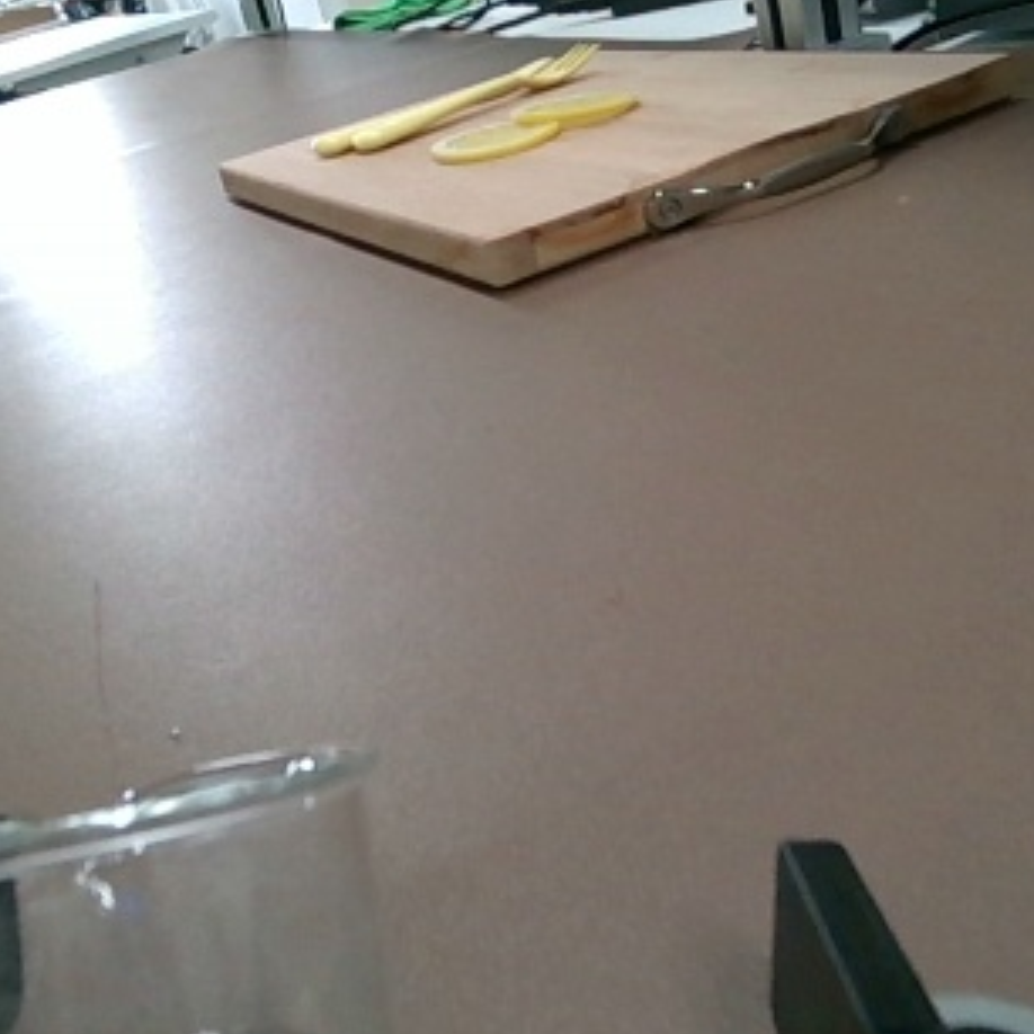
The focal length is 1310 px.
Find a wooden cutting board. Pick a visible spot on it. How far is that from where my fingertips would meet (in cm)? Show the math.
Where the fingertips would meet: pixel (402, 867), depth: about 16.4 cm
Wooden cutting board: pixel (724, 116), depth: about 52.5 cm
Forward = object depth - fingertip depth = 52.5 - 16.4 = 36.1 cm
Right of the fingertips: about 10.5 cm
Down from the fingertips: about -17.0 cm
Total distance = sqrt(forward^2 + right^2 + down^2) = sqrt(36.1^2 + 10.5^2 + (-17.0)^2) = 41.3 cm
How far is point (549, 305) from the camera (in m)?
0.413
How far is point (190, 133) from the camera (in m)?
0.992
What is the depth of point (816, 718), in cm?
20.0
